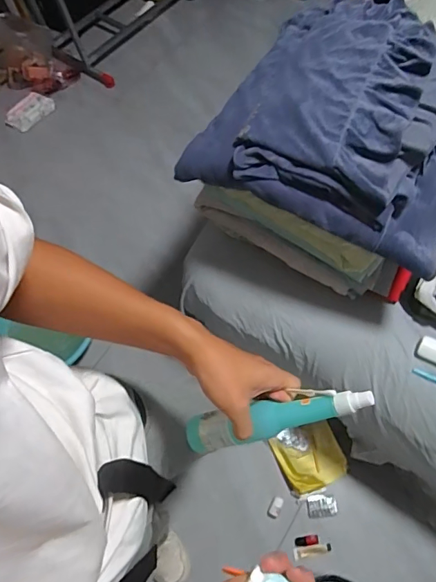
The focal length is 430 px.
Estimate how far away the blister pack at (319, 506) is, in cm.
122.7
